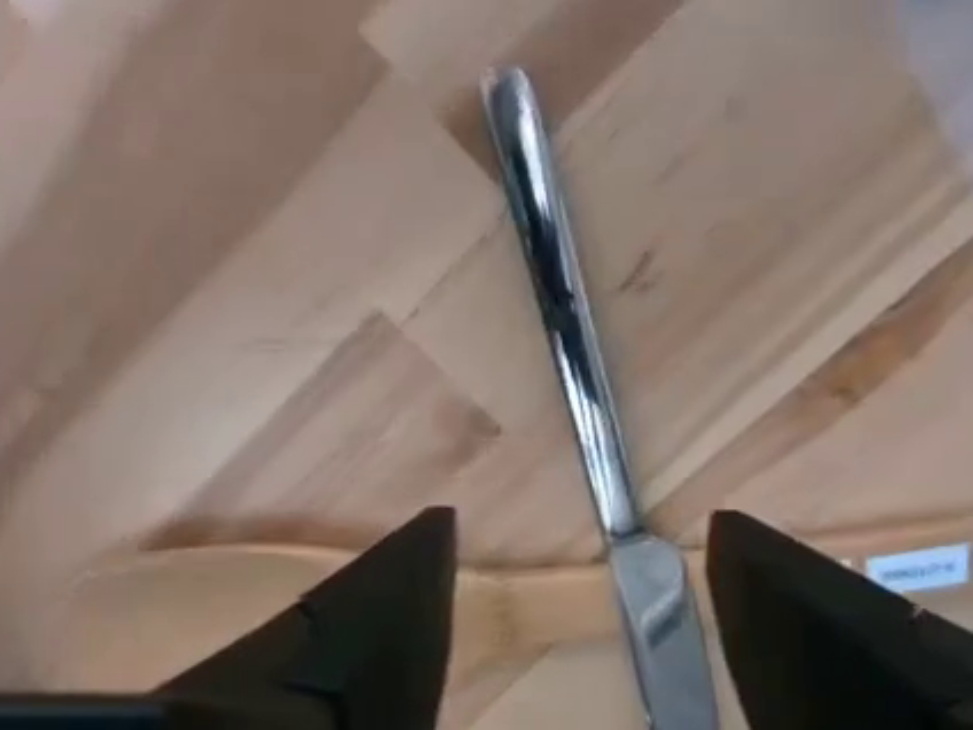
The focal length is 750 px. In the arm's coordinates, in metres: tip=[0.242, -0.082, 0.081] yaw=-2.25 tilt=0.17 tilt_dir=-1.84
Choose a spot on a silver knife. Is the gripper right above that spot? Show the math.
Silver knife: pixel (579, 425)
Spot straight below the gripper: (497, 398)
Gap right in the picture ≈ 0.021 m
Gap up in the picture ≈ -0.007 m
Picture right, in the arm's axes = (cos(yaw), sin(yaw)) = (cos(-2.25), sin(-2.25)) = (-0.628, -0.778)
Picture up, in the arm's axes = (-sin(yaw), cos(yaw)) = (0.778, -0.628)
Move = gap right × picture right + gap up × picture up = 0.021 × (-0.628, -0.778) + (-0.007) × (0.778, -0.628) = (-0.019, -0.012) m
Target = tip + move = (0.242, -0.082) + (-0.019, -0.012) = (0.223, -0.094) m
Length of the move = √((-0.019)² + (-0.012)²) = 0.022 m
Lined up (within 0.02 m)? 0.022 ≥ 0.02, so no
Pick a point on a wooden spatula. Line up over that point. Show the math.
Wooden spatula: pixel (528, 602)
Spot straight below the gripper: (497, 398)
Gap right in the picture ≈ 0.009 m
Gap up in the picture ≈ -0.059 m
Picture right, in the arm's axes = (cos(yaw), sin(yaw)) = (cos(-2.25), sin(-2.25)) = (-0.628, -0.778)
Picture up, in the arm's axes = (-sin(yaw), cos(yaw)) = (0.778, -0.628)
Move = gap right × picture right + gap up × picture up = 0.009 × (-0.628, -0.778) + (-0.059) × (0.778, -0.628) = (-0.052, 0.030) m
Target = tip + move = (0.242, -0.082) + (-0.052, 0.030) = (0.190, -0.052) m
Length of the move = √((-0.052)² + 0.030²) = 0.060 m
Lined up to begin with (within 0.02 m)? 0.060 ≥ 0.02, so no
